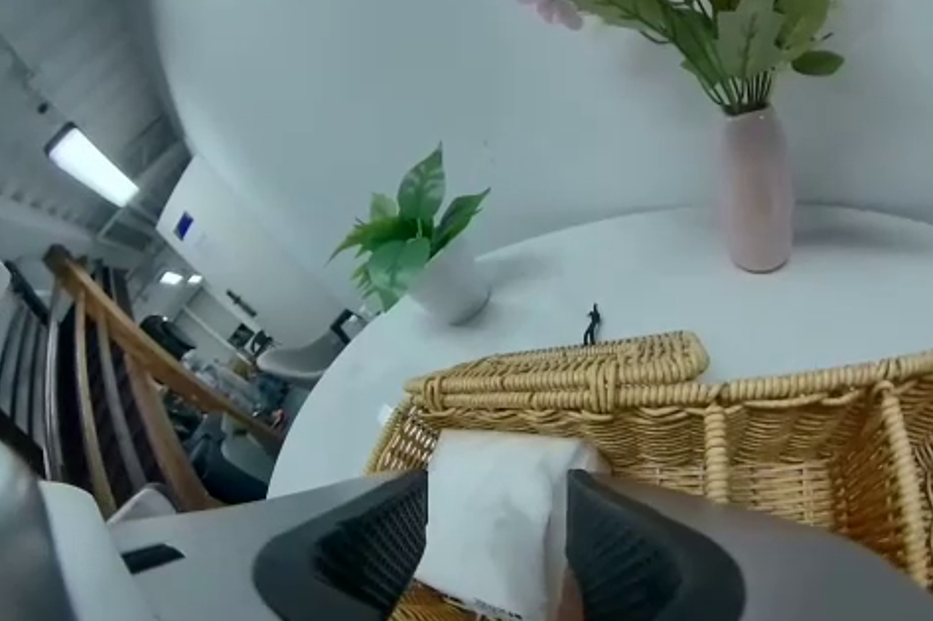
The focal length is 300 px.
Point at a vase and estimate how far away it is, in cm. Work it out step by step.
Location: (450, 288)
Edge pixels: (428, 313), (476, 264)
Span in the image = √((476 - 428)² + (313 - 264)²) = 69 px
Real span ≈ 8.7 cm
Depth = focal length · real span / span in the image = 300 · 8.7 / 69 = 37.8 cm
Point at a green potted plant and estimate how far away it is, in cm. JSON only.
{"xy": [415, 253], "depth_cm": 26.7}
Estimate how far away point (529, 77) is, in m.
0.279
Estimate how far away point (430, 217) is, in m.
0.296
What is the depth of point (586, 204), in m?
0.376
